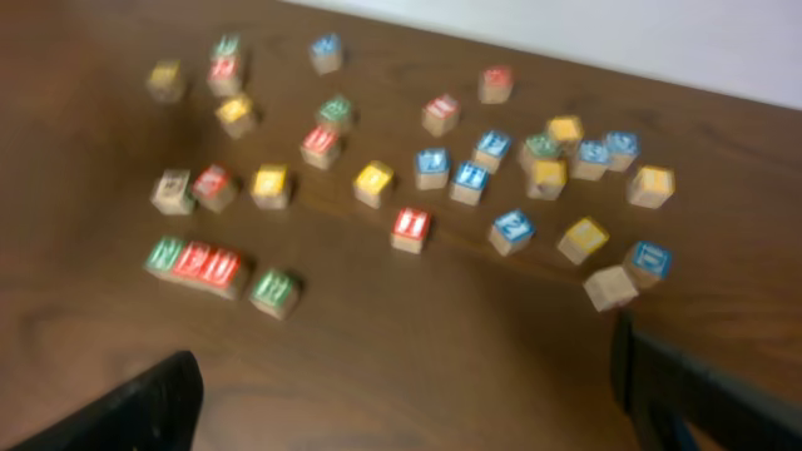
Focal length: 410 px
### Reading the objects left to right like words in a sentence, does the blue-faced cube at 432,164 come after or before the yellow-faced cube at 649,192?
Before.

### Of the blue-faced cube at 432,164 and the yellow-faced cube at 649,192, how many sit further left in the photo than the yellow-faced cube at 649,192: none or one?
One.

